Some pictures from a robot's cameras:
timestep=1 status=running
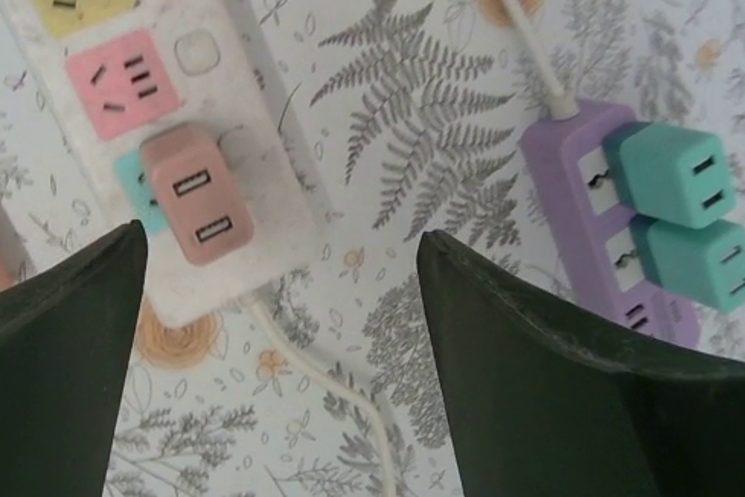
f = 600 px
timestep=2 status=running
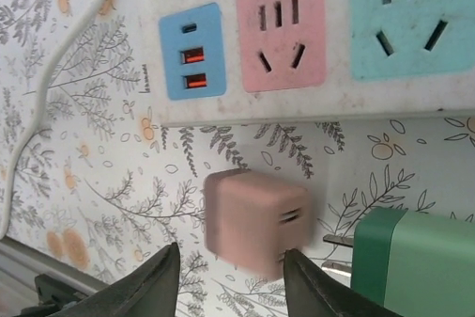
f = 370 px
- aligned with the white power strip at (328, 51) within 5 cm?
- Nope.
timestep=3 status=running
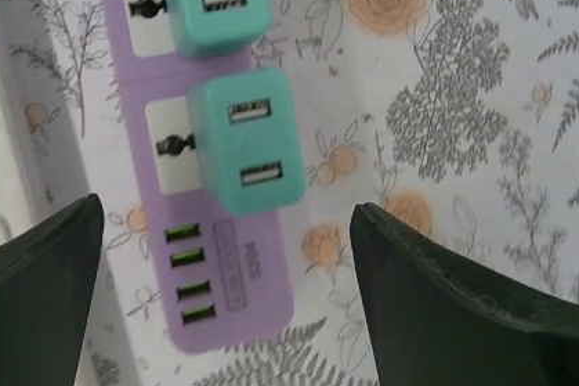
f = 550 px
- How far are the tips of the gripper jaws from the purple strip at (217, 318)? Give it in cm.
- 7.0 cm.
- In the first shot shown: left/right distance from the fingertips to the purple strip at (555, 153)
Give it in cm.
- 13.5 cm to the right.
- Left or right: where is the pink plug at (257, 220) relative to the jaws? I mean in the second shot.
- Right.
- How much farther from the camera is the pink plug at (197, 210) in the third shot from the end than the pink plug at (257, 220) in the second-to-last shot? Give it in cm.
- 4.3 cm.
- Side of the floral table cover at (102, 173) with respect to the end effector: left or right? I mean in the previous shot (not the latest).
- Left.
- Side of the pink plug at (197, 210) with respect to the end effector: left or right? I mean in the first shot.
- Left.
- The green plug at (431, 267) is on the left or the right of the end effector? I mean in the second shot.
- Right.
